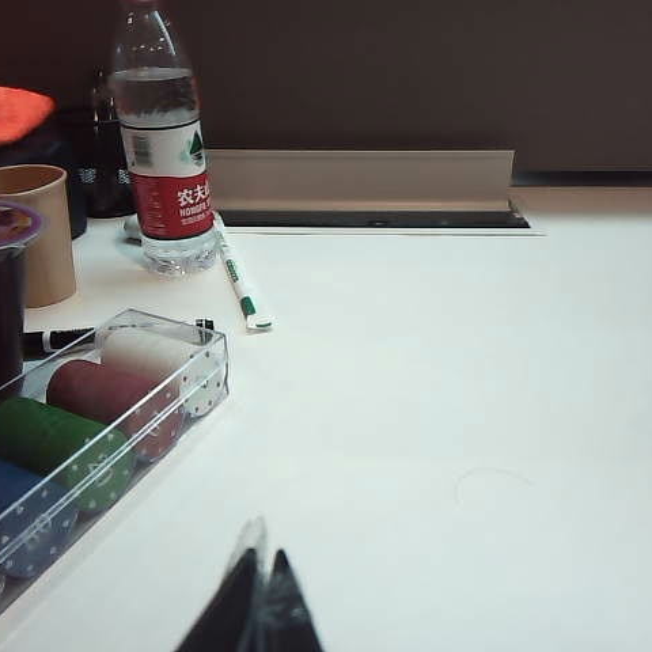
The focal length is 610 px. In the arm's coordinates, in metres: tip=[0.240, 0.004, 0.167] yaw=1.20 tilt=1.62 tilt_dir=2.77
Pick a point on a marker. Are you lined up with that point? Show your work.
Marker: pixel (254, 319)
Going straight down, the gripper lands: below the image
Gap right in the image ~ -0.047 m
Gap up in the image ~ 0.340 m
Image right, in the arm's axes = (cos(yaw), sin(yaw)) = (cos(1.20), sin(1.20)) = (0.362, 0.932)
Image up, in the arm's axes = (-sin(yaw), cos(yaw)) = (-0.932, 0.362)
Move = gap right * image right + gap up * image up = -0.047 * (0.362, 0.932) + 0.340 * (-0.932, 0.362) = (-0.334, 0.079) m
New position = tip + move = (0.240, 0.004) + (-0.334, 0.079) = (-0.094, 0.083) m
Distance to move = sqrt((-0.334)**2 + 0.079**2) = 0.343 m
Lined up (within 0.02 m)? 0.343 >= 0.02, so no
